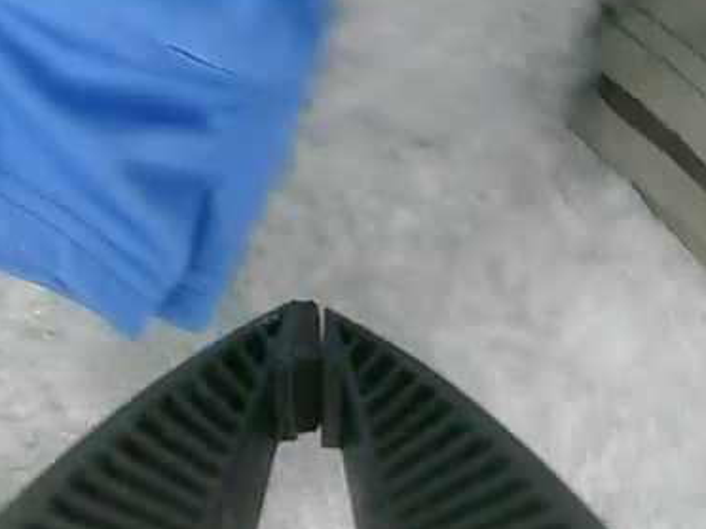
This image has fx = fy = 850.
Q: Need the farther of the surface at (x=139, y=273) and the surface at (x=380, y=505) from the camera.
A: The surface at (x=139, y=273).
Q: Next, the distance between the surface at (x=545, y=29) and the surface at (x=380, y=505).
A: ~16.6cm.
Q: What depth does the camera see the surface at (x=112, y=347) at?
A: ~25.9cm.
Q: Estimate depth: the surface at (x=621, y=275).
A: ~25.1cm.
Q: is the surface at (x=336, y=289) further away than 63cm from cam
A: No.
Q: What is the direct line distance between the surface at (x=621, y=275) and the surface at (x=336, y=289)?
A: ~8.4cm.
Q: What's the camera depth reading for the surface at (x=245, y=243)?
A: ~24.7cm.
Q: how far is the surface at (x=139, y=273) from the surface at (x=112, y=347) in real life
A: ~3.1cm.
